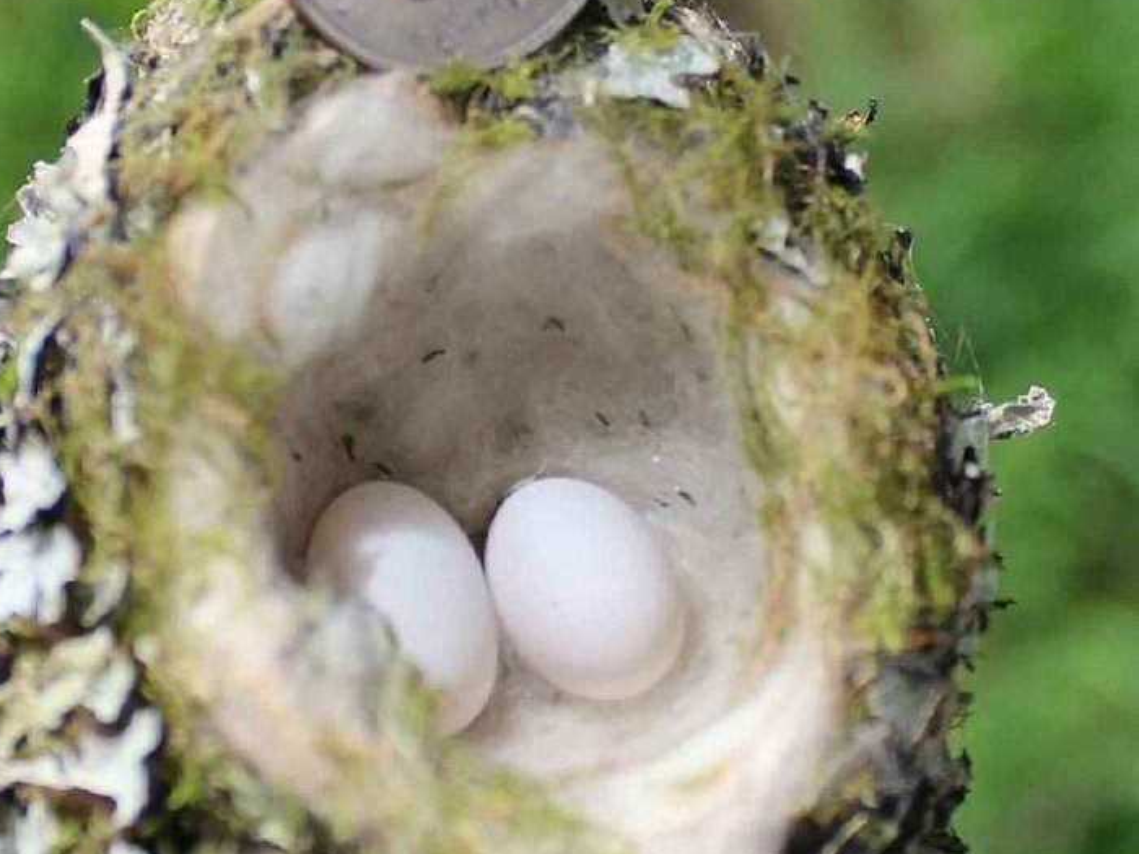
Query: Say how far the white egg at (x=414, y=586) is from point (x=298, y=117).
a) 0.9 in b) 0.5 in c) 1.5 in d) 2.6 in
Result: a
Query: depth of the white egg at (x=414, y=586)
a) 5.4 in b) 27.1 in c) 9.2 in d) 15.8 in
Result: a
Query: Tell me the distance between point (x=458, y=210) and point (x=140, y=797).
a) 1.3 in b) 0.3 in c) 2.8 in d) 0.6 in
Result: a
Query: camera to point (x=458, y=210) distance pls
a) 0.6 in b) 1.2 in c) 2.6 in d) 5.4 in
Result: d
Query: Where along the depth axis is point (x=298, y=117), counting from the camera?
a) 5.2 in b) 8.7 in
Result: a
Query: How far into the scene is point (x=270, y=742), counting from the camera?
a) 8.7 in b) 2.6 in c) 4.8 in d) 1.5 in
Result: c
